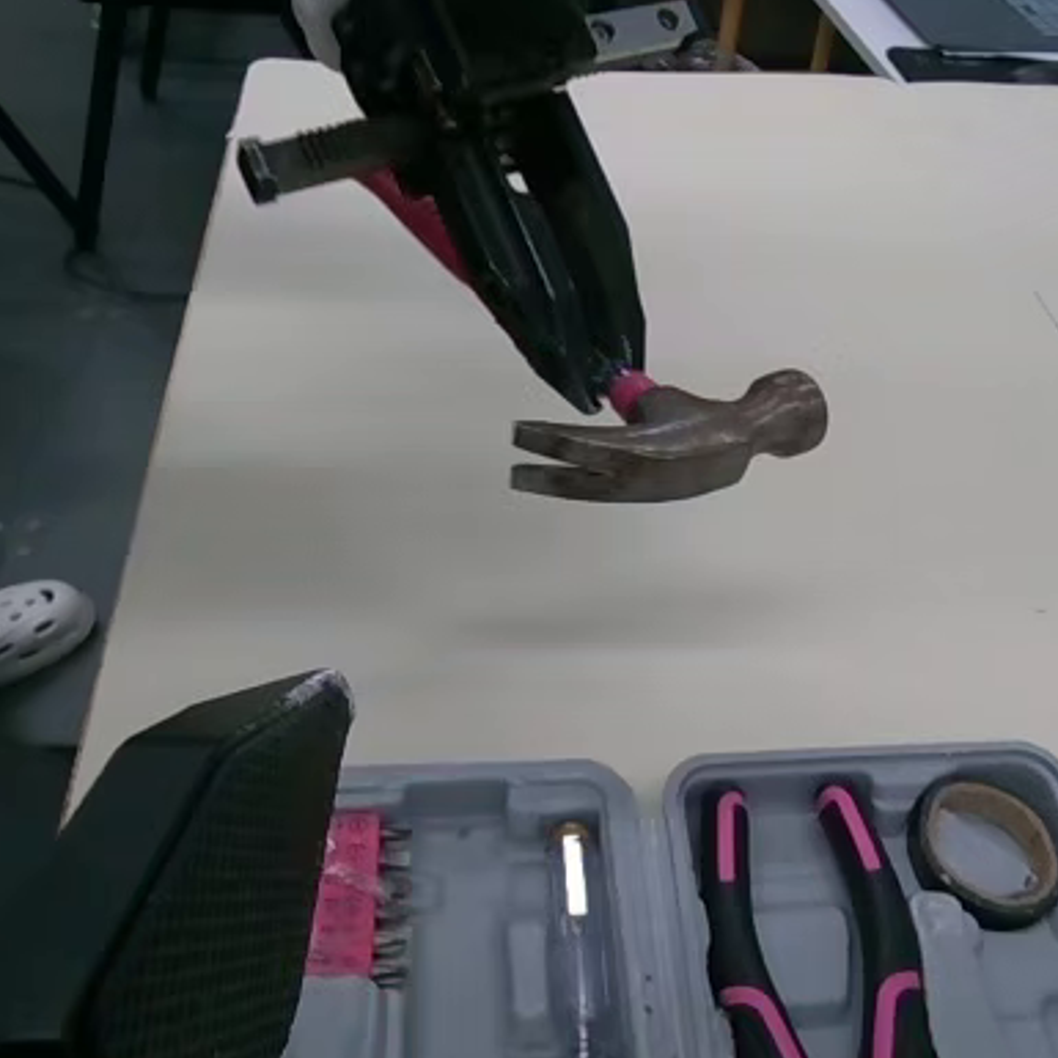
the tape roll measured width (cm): 4.3
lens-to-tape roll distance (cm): 28.2
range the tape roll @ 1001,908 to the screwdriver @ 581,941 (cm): 11.0
